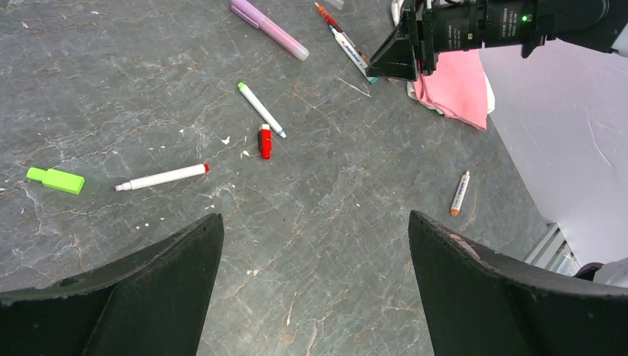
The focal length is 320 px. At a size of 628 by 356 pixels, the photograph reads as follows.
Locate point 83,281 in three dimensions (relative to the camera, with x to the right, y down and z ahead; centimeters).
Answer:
(-5.5, 2.4, 7.4)

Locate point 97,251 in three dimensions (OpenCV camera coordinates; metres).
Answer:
(-0.181, 0.059, 0.258)

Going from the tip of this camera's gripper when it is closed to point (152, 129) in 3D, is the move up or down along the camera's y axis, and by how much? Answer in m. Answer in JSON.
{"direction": "up", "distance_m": 0.067}

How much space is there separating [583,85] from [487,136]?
0.610 feet

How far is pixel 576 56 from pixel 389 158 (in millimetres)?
447

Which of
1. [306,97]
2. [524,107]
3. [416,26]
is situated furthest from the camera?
[524,107]

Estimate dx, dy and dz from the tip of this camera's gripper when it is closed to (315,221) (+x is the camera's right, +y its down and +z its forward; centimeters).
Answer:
(-0.3, 3.1, 22.8)

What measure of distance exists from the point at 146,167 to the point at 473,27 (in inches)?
15.08

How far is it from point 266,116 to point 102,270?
1.024 feet

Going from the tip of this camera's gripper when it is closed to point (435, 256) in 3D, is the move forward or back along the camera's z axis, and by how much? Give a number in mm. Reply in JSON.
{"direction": "back", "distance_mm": 37}

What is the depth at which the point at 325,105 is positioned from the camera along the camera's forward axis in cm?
44.6

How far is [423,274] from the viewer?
0.126 m

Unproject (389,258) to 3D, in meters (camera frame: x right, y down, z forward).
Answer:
(0.092, 0.104, 0.419)

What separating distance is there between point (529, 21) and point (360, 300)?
0.362 metres

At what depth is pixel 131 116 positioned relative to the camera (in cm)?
30.6

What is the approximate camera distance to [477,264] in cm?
8.5

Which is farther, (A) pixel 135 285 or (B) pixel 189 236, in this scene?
(B) pixel 189 236

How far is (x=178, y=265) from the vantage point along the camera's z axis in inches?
3.91

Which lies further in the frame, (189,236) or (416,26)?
(416,26)

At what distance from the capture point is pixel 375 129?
48.5cm

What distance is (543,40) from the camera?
1.126ft

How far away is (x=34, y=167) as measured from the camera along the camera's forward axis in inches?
9.71

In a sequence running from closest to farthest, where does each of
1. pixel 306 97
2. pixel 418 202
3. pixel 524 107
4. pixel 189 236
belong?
1. pixel 189 236
2. pixel 306 97
3. pixel 418 202
4. pixel 524 107

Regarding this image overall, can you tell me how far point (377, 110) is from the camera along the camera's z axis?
1.648ft

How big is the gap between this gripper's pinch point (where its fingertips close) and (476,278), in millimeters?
79

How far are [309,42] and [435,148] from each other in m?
0.274

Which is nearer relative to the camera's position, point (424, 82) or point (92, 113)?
point (92, 113)
